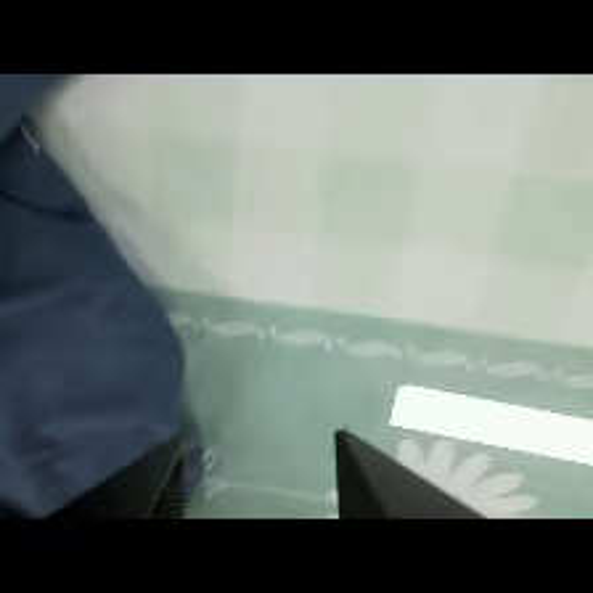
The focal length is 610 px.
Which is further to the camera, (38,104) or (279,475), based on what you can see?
(279,475)

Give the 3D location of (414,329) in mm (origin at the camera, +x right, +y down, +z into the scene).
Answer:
(82, 0, 318)

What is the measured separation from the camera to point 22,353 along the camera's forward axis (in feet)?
1.125

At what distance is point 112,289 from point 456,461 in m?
0.223

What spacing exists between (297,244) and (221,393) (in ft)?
0.352

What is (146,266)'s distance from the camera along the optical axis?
0.319 meters

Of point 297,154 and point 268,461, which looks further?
point 268,461

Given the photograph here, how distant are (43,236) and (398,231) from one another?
179 mm

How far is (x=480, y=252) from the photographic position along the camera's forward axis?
0.950 ft

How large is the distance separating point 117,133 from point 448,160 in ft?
0.497

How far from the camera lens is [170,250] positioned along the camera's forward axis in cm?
31.2

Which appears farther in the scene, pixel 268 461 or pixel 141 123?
pixel 268 461

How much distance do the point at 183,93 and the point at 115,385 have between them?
16.8 centimetres

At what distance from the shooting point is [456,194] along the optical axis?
277 millimetres

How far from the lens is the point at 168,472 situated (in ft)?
0.526

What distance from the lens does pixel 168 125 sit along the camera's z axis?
0.278 m

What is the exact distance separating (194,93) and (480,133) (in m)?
0.126

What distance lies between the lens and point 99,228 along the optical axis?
1.017ft

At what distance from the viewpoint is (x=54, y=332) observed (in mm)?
337

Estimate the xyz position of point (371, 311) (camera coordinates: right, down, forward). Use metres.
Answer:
(0.059, -0.010, 0.315)

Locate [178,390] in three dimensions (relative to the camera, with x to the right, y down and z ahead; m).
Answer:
(-0.046, 0.036, 0.357)
